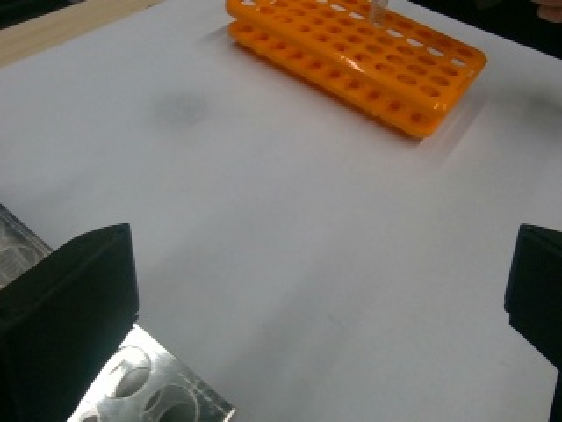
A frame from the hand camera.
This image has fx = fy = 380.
Depth of the orange rack at (353, 53) from the viewer (mm)?
Roughly 342 millimetres.
Can you tell how far the metal rack at (146, 396) is from the camera (mm)?
Looks like 136 millimetres.
What's the camera's distance to the white table at (309, 218) (mm)?
It's 284 millimetres away.
What's the z-distance of the spot at (380, 25) from the camera (mm)?
The spot at (380, 25) sits about 381 millimetres away.
Determine whether the spot at (164, 333) is positioned farther from the camera than the spot at (21, 122). True or false?
false
